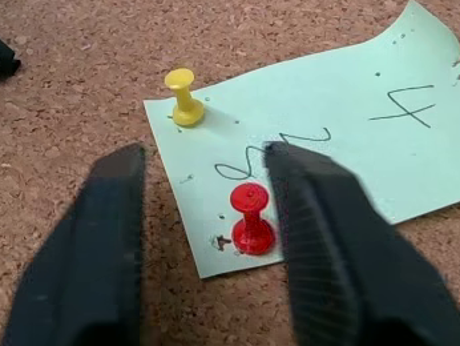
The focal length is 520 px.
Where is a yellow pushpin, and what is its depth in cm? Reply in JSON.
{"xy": [186, 95], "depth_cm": 11.8}
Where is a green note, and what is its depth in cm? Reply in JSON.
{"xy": [360, 143], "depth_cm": 11.2}
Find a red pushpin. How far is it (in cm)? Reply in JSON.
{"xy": [253, 217], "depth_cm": 9.3}
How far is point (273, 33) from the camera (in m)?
0.14
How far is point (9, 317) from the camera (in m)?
0.06
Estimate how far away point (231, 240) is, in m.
0.10
